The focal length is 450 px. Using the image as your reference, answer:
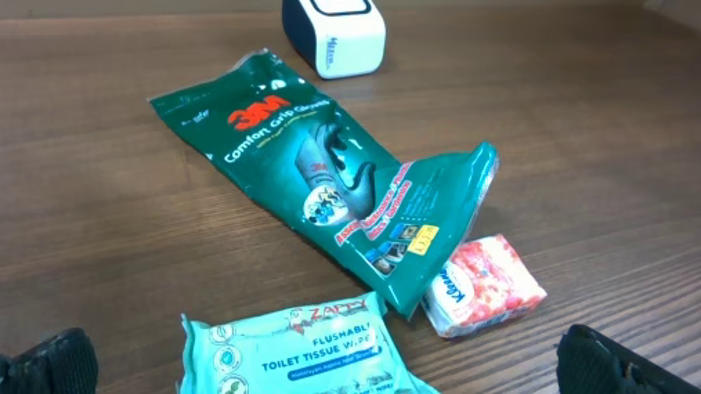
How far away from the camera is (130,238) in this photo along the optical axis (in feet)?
0.975

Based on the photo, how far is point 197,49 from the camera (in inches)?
19.85

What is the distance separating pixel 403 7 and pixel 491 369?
0.587 meters

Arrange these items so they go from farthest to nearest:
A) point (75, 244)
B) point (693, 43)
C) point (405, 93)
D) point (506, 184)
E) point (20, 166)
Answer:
point (693, 43)
point (405, 93)
point (506, 184)
point (20, 166)
point (75, 244)

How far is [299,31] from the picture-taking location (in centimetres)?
50.2

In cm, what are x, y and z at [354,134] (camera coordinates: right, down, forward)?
(0.3, -5.4, 39.1)

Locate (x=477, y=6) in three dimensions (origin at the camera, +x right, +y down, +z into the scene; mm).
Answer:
(214, -323, 763)

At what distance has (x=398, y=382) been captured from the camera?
223 millimetres

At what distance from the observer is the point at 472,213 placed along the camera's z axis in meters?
0.297

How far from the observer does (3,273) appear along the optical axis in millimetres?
262

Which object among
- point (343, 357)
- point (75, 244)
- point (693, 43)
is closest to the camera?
point (343, 357)

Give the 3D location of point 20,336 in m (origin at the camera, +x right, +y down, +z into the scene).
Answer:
(-0.182, 0.077, 0.236)

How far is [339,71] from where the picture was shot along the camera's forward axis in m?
0.497

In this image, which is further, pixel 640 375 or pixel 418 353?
pixel 418 353

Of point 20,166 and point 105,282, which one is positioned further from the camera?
point 20,166

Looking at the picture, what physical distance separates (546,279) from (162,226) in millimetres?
280

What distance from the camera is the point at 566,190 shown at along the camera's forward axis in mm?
423

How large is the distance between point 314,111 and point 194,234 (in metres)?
0.149

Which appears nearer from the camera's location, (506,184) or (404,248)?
(404,248)

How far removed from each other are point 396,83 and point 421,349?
0.330m

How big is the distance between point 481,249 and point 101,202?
0.272 m

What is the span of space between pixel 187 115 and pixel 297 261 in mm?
175

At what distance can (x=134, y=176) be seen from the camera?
34.1cm
